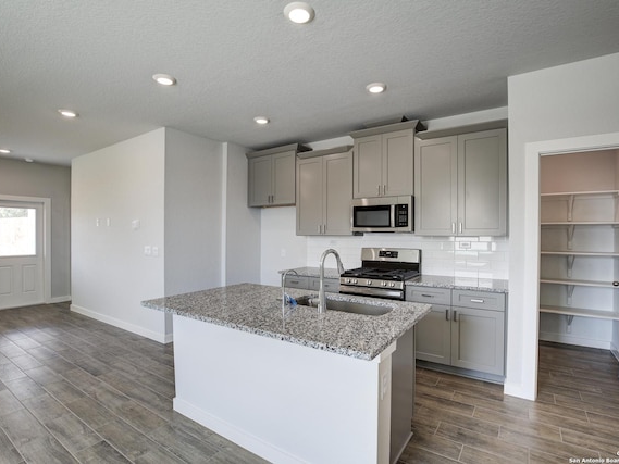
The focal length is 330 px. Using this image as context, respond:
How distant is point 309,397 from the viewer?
179cm

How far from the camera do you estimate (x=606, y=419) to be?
7.70ft

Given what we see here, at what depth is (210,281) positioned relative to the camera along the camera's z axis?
15.1 ft

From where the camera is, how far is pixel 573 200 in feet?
12.7

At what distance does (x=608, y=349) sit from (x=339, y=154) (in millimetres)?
3867

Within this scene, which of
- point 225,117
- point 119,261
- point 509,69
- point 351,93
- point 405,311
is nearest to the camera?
point 405,311

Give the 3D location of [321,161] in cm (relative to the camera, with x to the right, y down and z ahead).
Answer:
(16, -93, 426)

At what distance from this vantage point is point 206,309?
2.08 meters

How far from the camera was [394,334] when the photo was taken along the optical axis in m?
1.57

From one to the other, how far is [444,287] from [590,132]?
5.47 ft

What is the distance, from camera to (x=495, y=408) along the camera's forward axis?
253 cm

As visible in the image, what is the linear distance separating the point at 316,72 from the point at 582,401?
135 inches

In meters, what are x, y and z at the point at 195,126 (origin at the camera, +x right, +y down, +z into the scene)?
(-1.40, -1.30, 4.03)

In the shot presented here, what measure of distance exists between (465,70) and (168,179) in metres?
3.40

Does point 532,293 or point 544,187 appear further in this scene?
point 544,187

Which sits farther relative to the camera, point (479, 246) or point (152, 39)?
point (479, 246)

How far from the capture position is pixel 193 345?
237cm

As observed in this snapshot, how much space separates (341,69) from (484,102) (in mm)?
1616

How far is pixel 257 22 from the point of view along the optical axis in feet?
6.59

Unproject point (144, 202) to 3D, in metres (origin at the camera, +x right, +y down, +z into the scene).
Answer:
(-2.16, -0.39, 4.30)

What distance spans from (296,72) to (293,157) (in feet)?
6.37

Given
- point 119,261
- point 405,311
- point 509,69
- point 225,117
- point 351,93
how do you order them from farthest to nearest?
point 119,261
point 225,117
point 351,93
point 509,69
point 405,311

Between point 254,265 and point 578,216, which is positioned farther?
point 254,265
